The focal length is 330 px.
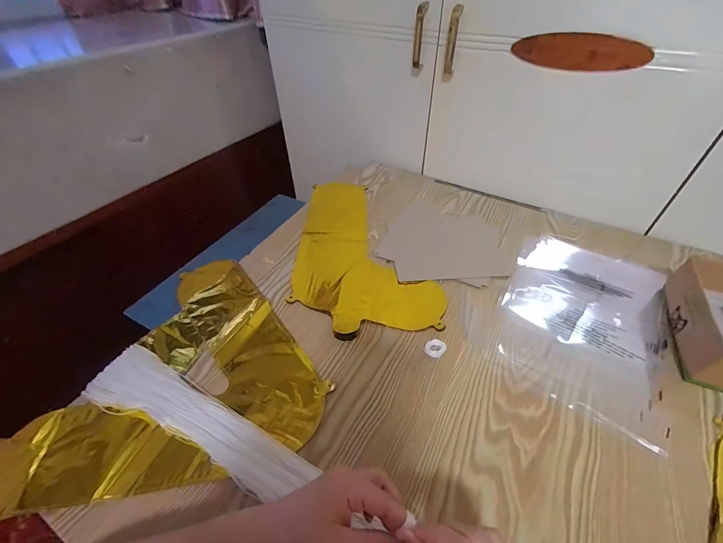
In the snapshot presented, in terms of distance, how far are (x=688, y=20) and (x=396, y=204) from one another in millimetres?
536

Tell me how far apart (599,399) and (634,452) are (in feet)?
0.199

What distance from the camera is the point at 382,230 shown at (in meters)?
0.645

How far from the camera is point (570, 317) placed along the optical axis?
0.487m

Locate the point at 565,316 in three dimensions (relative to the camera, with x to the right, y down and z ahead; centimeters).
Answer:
(30.4, 6.8, 48.8)

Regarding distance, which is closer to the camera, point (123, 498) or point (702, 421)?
point (123, 498)

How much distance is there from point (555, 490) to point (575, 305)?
272 mm

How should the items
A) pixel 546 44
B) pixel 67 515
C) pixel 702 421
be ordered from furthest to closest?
1. pixel 546 44
2. pixel 702 421
3. pixel 67 515

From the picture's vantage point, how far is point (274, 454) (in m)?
0.364

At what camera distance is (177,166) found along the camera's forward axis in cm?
94.9

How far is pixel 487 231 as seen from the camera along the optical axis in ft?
2.120

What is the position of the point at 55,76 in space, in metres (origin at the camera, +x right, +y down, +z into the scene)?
(-0.598, -0.380, 0.638)

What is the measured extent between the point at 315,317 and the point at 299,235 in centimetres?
20.3

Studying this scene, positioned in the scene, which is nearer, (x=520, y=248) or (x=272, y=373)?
(x=272, y=373)

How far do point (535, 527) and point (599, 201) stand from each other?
608 mm

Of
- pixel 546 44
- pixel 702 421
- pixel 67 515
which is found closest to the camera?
pixel 67 515

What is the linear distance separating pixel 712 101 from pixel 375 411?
684mm

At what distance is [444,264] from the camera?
0.583 m

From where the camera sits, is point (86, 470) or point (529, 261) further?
point (529, 261)

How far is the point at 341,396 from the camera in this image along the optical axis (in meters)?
0.414

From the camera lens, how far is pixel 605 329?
0.477m

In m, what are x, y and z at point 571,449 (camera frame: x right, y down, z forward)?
(0.236, 0.200, 0.368)

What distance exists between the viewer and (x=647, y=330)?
481mm
